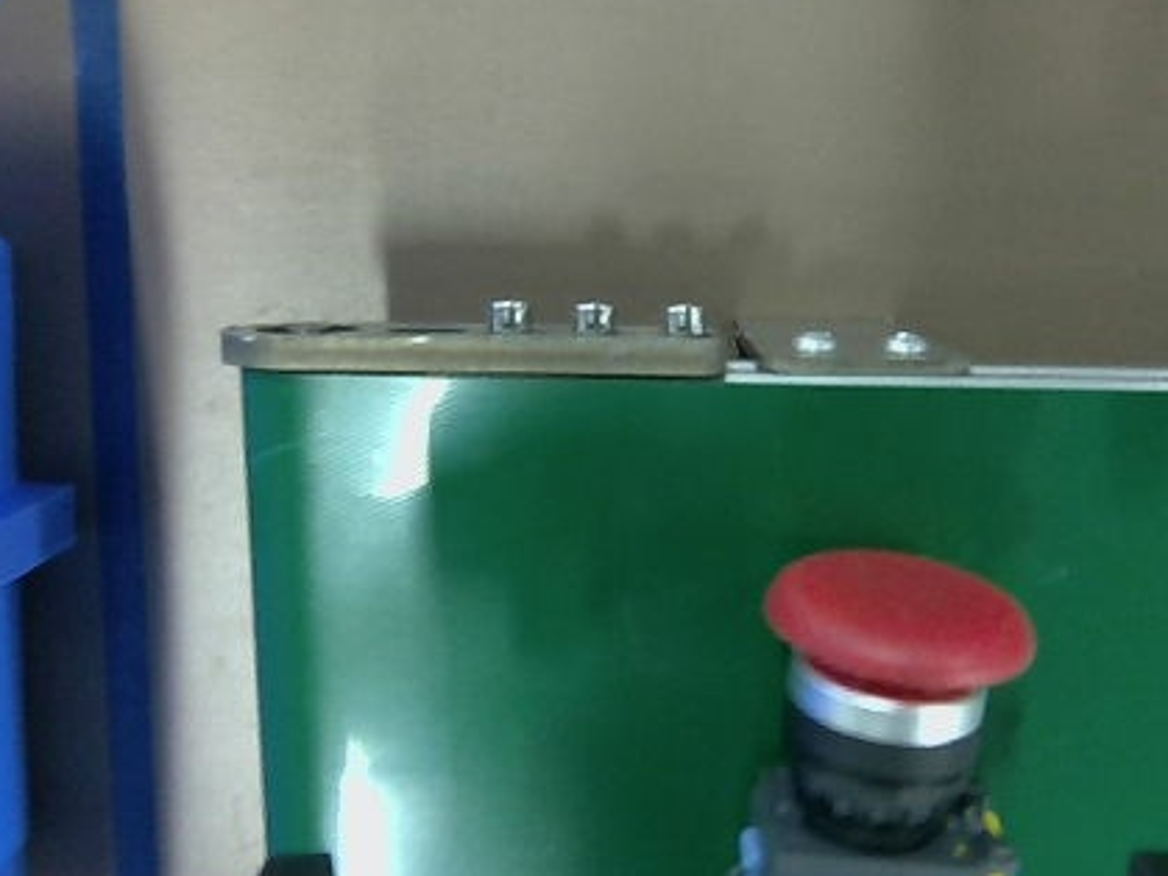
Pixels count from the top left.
Where along the depth axis is the red-capped button, counting from the camera? In mm, please. No need to be exact. Answer: Around 213 millimetres
